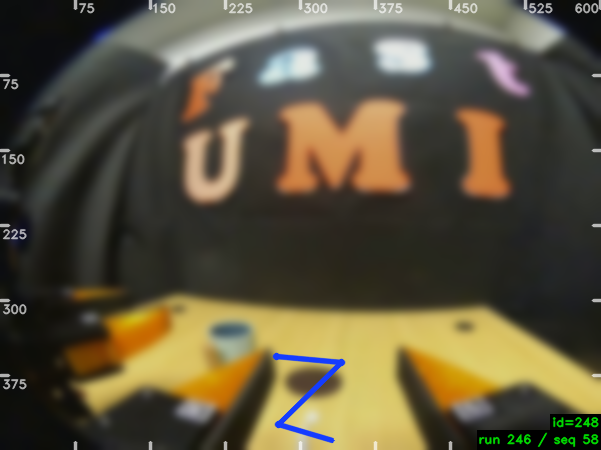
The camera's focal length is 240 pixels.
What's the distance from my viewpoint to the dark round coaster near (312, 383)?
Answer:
29 cm
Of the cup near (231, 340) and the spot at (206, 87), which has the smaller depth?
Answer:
the cup near (231, 340)
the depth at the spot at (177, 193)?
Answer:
87 cm
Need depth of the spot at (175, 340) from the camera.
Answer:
43 cm
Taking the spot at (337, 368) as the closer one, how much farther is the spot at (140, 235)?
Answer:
53 cm
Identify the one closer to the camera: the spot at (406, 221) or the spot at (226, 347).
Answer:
the spot at (226, 347)
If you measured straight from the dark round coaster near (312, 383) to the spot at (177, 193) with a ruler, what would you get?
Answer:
88 cm
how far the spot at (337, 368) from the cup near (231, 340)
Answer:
19 cm
